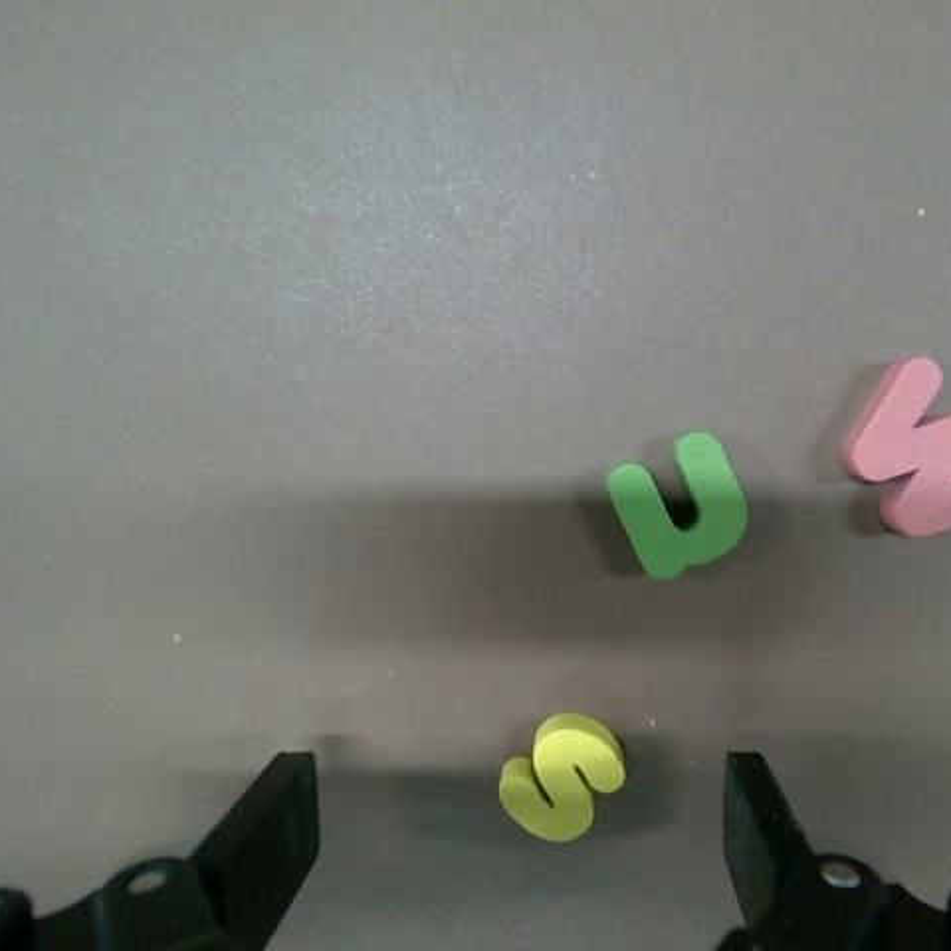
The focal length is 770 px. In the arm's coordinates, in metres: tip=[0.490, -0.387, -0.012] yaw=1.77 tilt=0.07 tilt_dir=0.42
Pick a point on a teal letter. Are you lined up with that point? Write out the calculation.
Teal letter: at (666, 545)
Spot straight below the gripper: (520, 774)
Gap right in the image: about 0.031 m
Gap up in the image: about 0.052 m
Image right, in the arm's axes = (cos(yaw), sin(yaw)) = (cos(1.77), sin(1.77)) = (-0.198, 0.980)
Image up, in the arm's axes = (-sin(yaw), cos(yaw)) = (-0.980, -0.198)
Move = gap right * image right + gap up * image up = 0.031 * (-0.198, 0.980) + 0.052 * (-0.980, -0.198) = (-0.057, 0.020) m
New position = tip + move = (0.490, -0.387) + (-0.057, 0.020) = (0.433, -0.367) m
Length of the move = sqrt((-0.057)^2 + 0.020^2) = 0.060 m
Lined up (within 0.02 m)? 0.060 >= 0.02, so no
